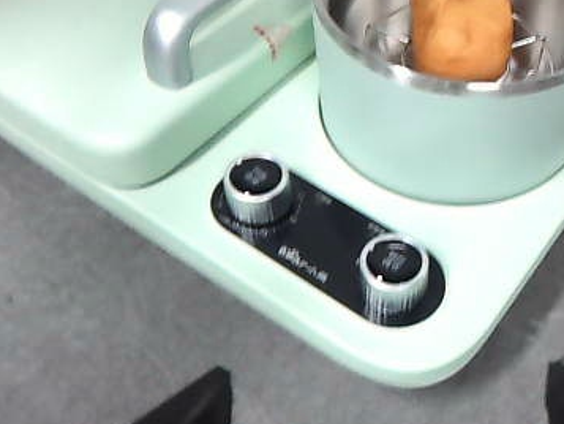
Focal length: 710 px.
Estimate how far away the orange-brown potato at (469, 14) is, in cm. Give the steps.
Actual size ≈ 5.1 cm
Edge pixels: (411, 14), (511, 14)
Apparent size = 511 − 411 = 100 px
Depth = focal length × actual size ÷ apparent size = 710 × 5.1 ÷ 100 = 36.2 cm
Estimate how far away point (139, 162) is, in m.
0.36
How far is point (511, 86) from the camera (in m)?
0.31
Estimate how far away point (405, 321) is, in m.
0.33
